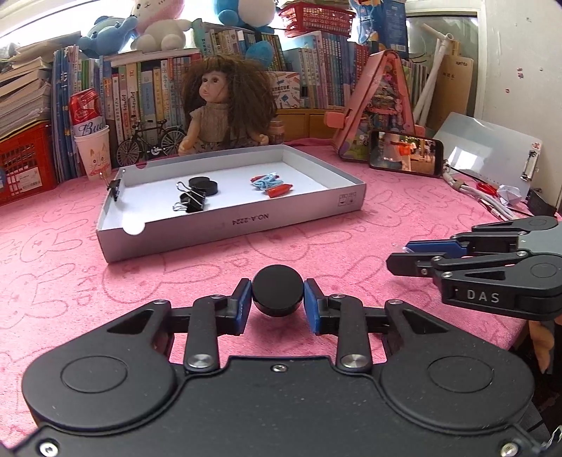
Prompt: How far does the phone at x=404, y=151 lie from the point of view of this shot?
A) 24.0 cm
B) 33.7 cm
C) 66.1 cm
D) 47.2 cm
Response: D

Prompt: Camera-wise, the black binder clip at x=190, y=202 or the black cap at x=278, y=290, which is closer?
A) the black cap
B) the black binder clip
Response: A

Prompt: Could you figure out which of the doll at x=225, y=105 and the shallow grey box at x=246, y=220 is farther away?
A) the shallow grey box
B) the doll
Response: B

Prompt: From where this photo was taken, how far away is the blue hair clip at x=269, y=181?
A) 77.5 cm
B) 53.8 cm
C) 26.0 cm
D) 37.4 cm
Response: D

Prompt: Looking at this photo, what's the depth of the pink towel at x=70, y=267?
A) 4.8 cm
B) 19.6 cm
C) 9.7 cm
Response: B

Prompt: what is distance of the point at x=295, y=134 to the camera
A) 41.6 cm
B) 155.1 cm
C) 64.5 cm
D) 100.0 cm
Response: C

